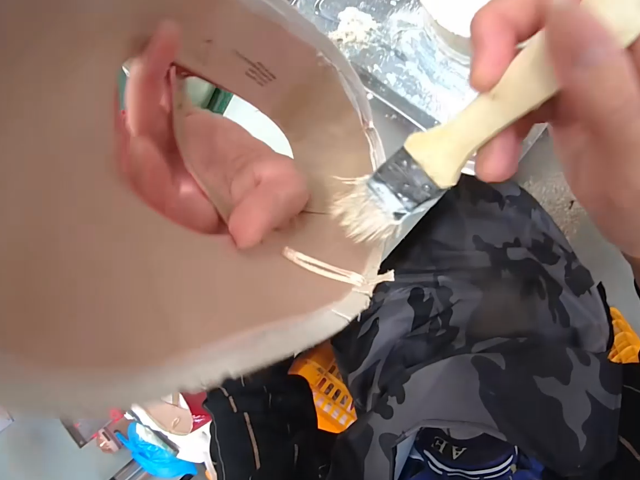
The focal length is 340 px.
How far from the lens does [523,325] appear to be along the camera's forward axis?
0.32 meters

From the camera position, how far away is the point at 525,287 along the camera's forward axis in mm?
331

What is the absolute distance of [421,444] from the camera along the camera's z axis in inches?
8.25

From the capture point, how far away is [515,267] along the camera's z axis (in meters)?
0.35

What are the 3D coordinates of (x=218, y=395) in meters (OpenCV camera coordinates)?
(-0.098, 0.140, 0.281)

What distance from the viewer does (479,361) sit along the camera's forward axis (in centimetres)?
22.7

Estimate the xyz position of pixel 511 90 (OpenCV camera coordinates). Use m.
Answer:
(0.054, -0.044, 0.080)

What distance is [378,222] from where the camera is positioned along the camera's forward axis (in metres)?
0.14

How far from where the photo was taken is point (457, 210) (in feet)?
1.32

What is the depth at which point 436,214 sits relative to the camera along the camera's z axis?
42.1 centimetres

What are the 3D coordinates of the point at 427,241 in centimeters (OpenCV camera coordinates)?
(14.0, 0.2, 43.1)

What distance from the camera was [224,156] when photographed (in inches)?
6.72
